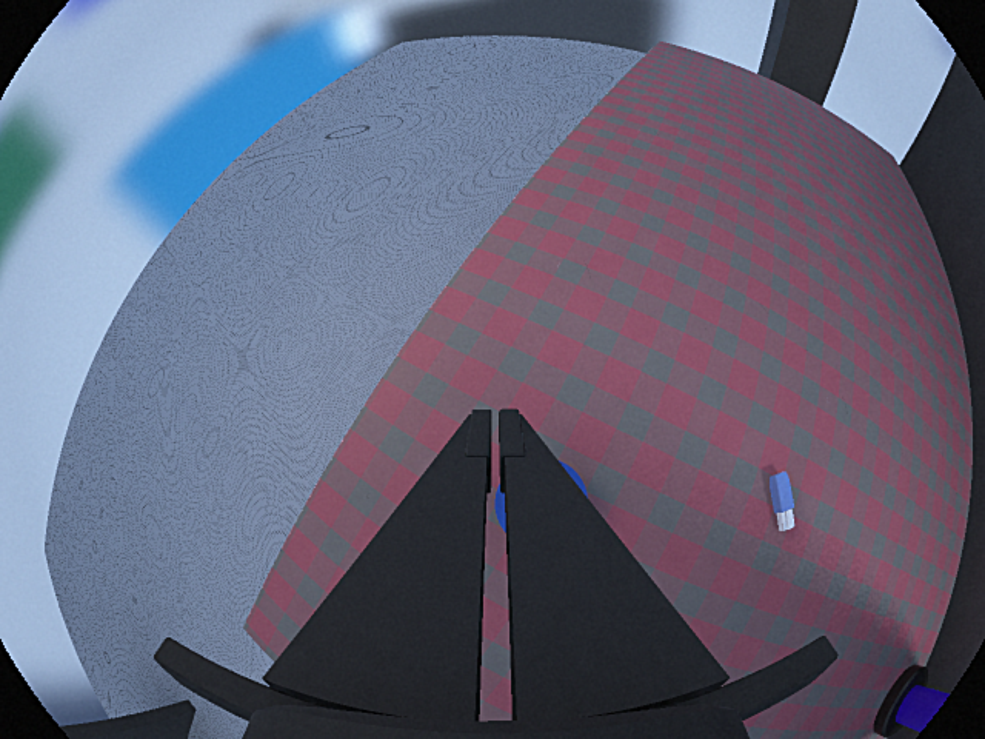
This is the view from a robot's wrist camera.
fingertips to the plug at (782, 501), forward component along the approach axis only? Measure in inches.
1.2 inches.
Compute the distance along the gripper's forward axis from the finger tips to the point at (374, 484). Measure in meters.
0.092 meters.
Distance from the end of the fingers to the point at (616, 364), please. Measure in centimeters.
15.7 centimeters.
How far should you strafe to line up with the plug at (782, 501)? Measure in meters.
0.210 meters to the right.
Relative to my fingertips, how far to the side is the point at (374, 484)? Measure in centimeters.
9.0 centimeters to the left.
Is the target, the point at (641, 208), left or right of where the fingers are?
Right.
